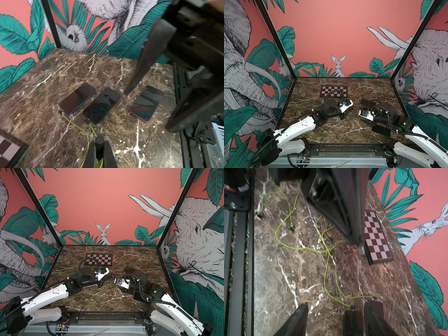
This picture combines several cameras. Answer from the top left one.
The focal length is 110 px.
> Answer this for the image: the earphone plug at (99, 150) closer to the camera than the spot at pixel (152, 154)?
Yes.
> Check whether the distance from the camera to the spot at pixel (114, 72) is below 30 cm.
No.
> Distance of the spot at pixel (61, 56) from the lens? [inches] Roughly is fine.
26 in from the camera.
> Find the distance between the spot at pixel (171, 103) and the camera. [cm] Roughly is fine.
Roughly 43 cm.
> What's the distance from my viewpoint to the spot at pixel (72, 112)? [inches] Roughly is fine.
Roughly 15 in from the viewpoint.
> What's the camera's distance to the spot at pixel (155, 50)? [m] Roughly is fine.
About 0.11 m.
